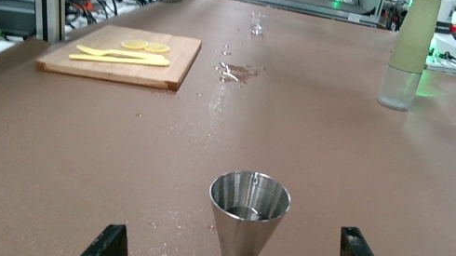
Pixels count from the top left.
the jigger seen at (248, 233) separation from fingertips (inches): 1.9
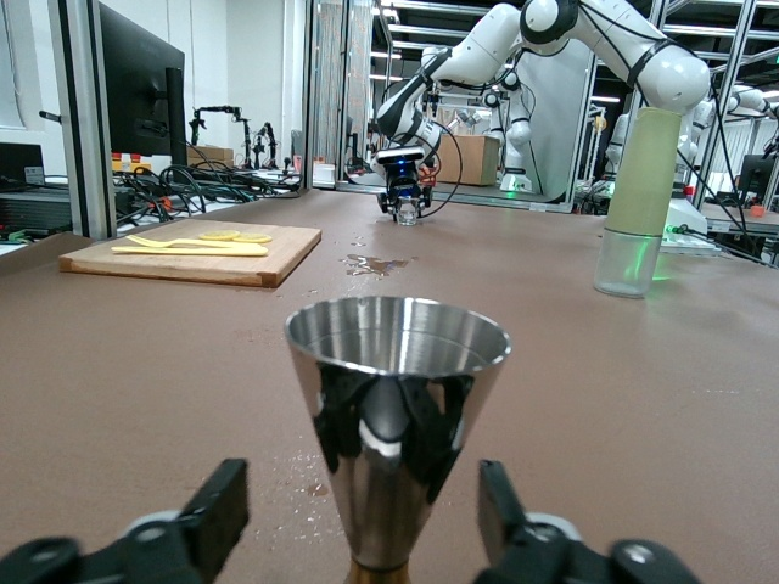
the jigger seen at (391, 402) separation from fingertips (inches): 3.7
